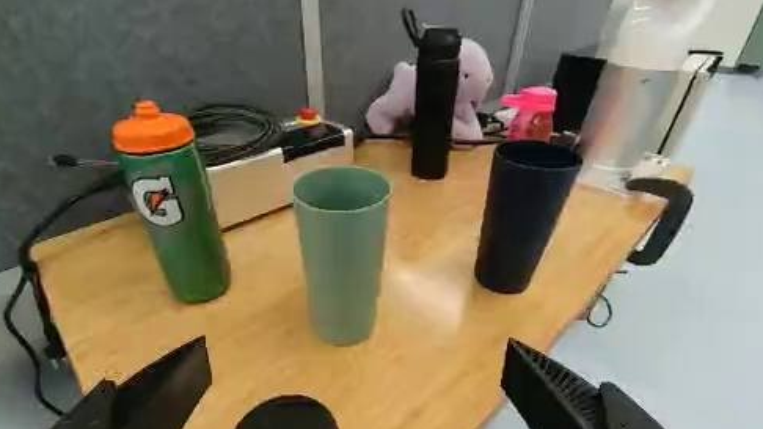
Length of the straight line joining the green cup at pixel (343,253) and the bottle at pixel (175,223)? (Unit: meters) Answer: 0.18 meters.
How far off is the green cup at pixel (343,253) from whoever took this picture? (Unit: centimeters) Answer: 32 centimeters.
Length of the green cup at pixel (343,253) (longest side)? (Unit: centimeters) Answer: 18 centimeters.
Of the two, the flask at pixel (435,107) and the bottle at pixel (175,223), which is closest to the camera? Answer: The bottle.
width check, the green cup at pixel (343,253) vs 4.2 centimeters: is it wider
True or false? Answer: True.
